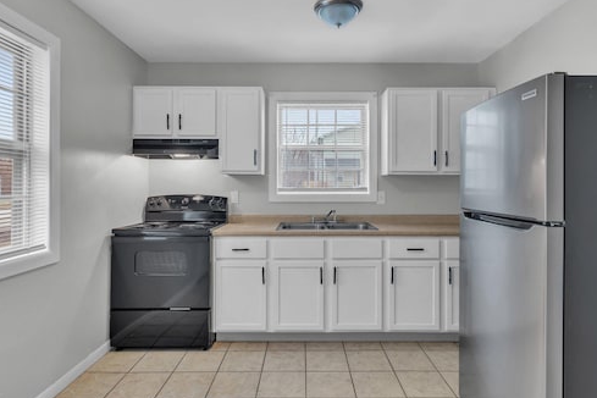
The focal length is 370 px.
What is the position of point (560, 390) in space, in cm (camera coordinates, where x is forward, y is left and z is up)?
(138, -94, -68)

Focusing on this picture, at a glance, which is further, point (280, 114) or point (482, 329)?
point (280, 114)

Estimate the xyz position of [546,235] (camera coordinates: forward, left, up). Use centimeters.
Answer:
(135, -90, -13)

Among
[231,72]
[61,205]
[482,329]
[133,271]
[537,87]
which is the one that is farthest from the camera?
[231,72]

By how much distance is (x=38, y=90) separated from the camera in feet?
6.80

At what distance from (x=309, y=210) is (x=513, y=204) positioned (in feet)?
7.16

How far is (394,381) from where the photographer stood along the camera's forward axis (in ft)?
8.05

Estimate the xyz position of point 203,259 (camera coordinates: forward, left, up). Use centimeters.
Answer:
(289, 73, -46)

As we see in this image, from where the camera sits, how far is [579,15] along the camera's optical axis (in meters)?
2.16

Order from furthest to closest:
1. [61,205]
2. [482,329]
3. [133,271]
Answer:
[133,271] > [61,205] > [482,329]

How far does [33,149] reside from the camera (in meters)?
2.08

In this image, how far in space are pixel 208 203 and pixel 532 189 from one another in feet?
8.91

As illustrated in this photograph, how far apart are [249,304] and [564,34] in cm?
285

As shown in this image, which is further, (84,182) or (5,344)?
(84,182)

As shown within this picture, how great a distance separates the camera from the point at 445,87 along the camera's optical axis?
11.0 feet

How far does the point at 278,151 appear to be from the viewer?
11.7 ft

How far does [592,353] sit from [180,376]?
7.35ft

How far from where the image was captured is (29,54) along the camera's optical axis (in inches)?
79.1

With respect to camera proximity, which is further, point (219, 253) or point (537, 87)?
point (219, 253)

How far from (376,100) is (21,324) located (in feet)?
10.1

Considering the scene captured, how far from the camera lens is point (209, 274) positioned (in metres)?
2.90

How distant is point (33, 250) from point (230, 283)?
1316 mm

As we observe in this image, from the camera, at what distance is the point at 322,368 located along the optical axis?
262 cm
